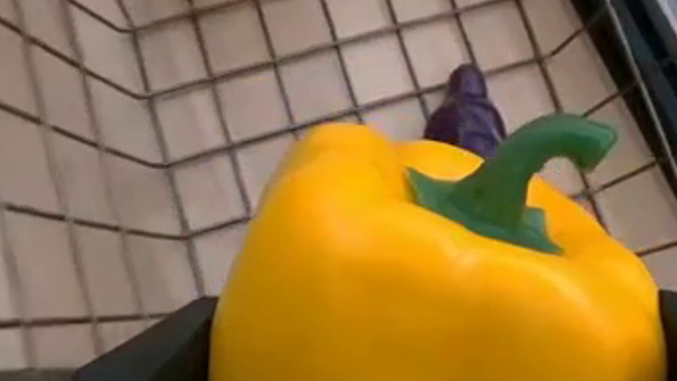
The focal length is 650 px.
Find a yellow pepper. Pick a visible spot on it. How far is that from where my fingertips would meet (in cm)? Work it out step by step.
Where the fingertips would meet: pixel (429, 340), depth ≈ 10.9 cm
Yellow pepper: pixel (437, 346), depth ≈ 7.6 cm
Forward = object depth - fingertip depth = 7.6 - 10.9 = -3.3 cm
Right of the fingertips ≈ -0.2 cm
Down from the fingertips ≈ -0.5 cm
Straight-line distance = sqrt(forward^2 + right^2 + down^2) = sqrt((-3.3)^2 + (-0.2)^2 + (-0.5)^2) = 3.3 cm
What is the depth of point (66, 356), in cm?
23.5
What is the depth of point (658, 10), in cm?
25.4
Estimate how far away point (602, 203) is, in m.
0.251
